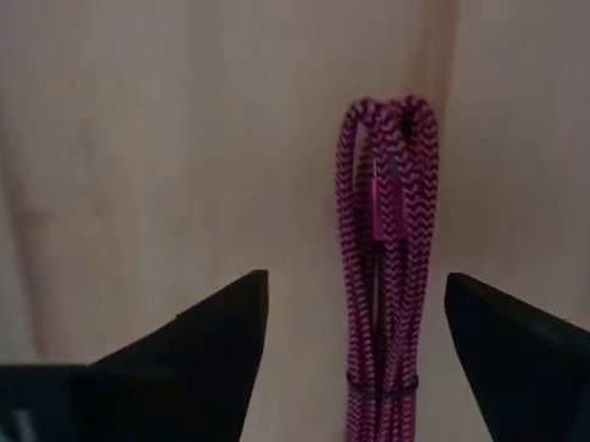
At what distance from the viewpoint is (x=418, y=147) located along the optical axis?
10.7cm

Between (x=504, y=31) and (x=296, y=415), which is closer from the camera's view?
(x=504, y=31)

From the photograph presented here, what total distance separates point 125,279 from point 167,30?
0.080 metres

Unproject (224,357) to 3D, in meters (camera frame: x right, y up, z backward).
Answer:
(-0.013, -0.026, -0.075)

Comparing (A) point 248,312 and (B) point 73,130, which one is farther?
(B) point 73,130

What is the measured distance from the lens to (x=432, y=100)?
110 mm

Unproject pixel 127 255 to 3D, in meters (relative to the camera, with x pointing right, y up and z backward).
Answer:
(-0.055, -0.012, -0.136)

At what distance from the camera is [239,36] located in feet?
0.369

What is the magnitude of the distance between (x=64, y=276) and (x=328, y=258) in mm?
91

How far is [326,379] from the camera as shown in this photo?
0.456ft

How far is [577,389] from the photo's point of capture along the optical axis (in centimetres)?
5.7

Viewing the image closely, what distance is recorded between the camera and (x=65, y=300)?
144 millimetres

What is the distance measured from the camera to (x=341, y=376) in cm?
13.8

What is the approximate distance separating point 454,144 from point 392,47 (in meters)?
0.032

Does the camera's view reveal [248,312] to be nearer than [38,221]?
Yes

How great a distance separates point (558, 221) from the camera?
0.114m
